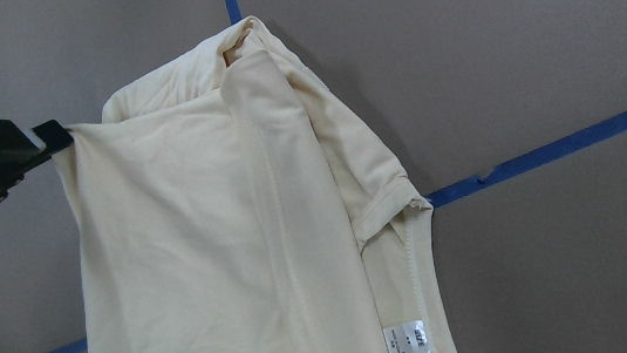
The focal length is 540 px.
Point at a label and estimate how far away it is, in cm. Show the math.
Pixel: (407, 341)
Edge pixels: (387, 346), (425, 336)
Span in the image = sqrt((425 - 387)^2 + (346 - 336)^2) = 39 px
Actual span: about 2.5 cm
Depth = focal length * actual span / span in the image = 540 * 2.5 / 39 = 34.6 cm
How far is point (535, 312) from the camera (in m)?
0.303
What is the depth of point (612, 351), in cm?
28.5
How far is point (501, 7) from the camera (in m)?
0.336
